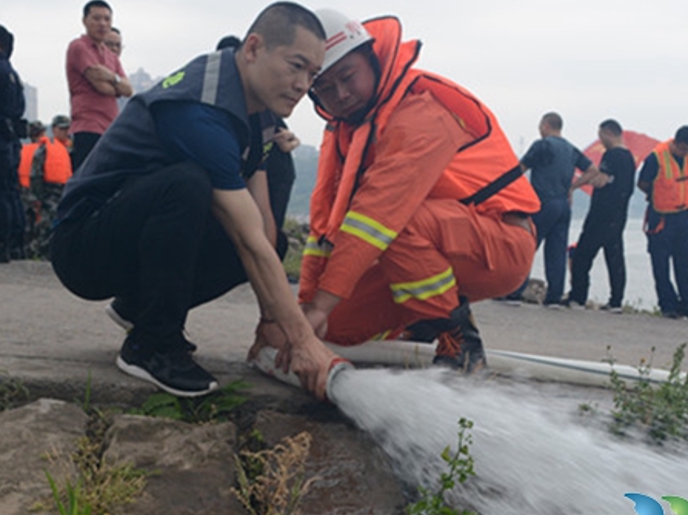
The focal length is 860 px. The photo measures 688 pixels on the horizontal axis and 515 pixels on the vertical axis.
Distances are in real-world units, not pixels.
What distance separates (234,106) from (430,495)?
4.76 ft

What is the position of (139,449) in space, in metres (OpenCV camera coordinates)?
(-0.56, 0.53, 2.41)

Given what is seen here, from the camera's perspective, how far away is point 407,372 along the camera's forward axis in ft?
10.1

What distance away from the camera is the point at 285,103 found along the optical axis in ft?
9.80

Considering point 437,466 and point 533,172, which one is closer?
point 437,466

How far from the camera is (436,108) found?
344 centimetres

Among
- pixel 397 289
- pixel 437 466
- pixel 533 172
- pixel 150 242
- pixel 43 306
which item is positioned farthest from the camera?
pixel 533 172

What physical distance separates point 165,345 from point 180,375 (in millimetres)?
118

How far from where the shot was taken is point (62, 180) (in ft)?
29.1

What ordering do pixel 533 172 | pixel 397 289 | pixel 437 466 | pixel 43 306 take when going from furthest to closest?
pixel 533 172, pixel 43 306, pixel 397 289, pixel 437 466

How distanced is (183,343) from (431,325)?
1124 millimetres

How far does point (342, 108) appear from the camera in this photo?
11.4 ft

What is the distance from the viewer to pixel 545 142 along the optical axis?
8.29 metres

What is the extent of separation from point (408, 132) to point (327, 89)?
39cm

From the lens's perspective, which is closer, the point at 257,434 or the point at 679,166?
the point at 257,434

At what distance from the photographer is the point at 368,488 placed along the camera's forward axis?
237cm

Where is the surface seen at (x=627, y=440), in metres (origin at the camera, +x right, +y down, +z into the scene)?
(0.84, 0.55, 2.53)

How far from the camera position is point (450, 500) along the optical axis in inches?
89.0

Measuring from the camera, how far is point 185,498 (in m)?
2.19

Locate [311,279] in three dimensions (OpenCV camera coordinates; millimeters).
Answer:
(-137, 92, 3671)

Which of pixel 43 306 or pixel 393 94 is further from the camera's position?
pixel 43 306

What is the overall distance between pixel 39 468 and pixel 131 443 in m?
0.28

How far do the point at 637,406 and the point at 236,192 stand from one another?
1492 millimetres
